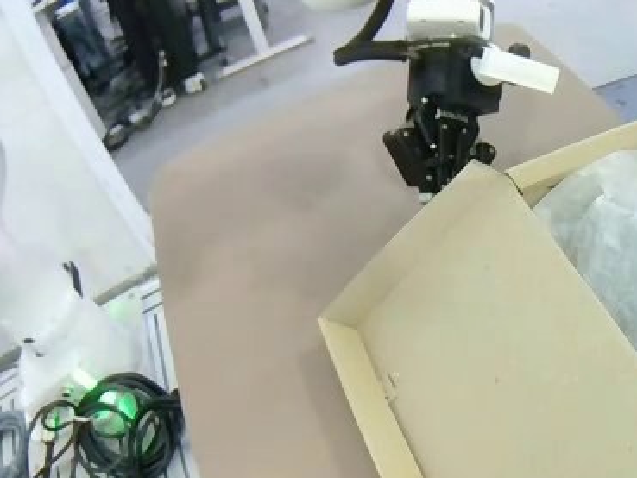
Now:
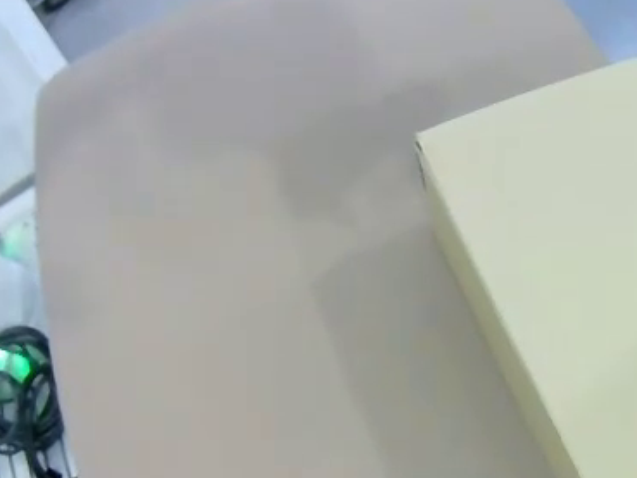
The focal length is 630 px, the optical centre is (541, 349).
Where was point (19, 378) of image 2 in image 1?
[130, 415]
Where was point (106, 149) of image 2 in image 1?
[225, 215]
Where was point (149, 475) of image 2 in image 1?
[278, 462]
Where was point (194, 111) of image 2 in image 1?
[309, 182]
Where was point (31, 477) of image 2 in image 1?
out of view
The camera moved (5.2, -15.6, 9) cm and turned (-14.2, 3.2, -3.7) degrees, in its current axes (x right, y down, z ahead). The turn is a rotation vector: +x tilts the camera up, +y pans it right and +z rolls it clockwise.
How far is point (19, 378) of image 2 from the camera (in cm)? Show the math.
In image 1: (130, 415)
Lens distortion: too large to triangulate
Estimated depth ≈ 59.9 cm
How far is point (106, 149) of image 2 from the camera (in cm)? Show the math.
In image 1: (225, 215)
Lens distortion: too large to triangulate
Estimated depth ≈ 57.1 cm
